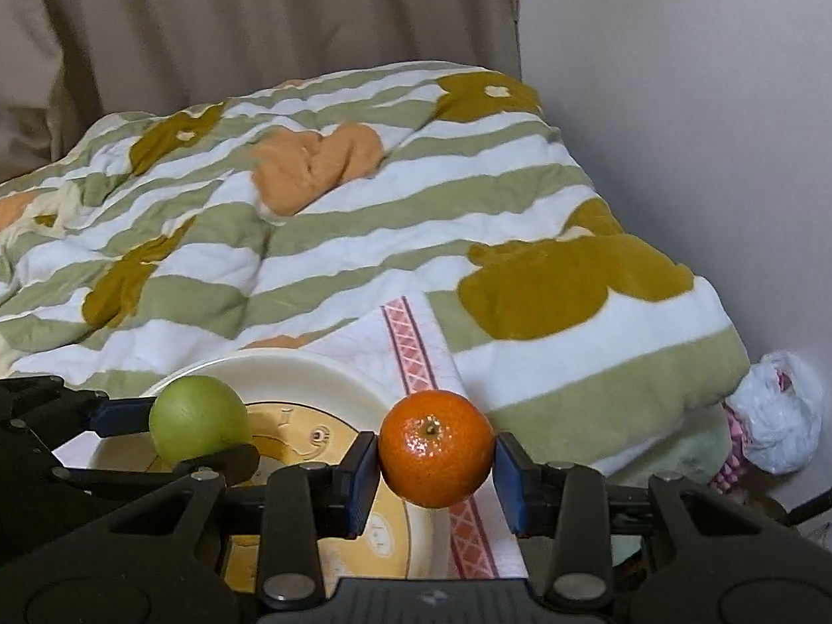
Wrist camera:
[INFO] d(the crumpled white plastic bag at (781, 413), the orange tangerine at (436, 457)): 59.3 cm
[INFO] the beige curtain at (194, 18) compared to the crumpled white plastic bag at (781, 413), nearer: The crumpled white plastic bag
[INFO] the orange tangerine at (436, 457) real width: 3.3 cm
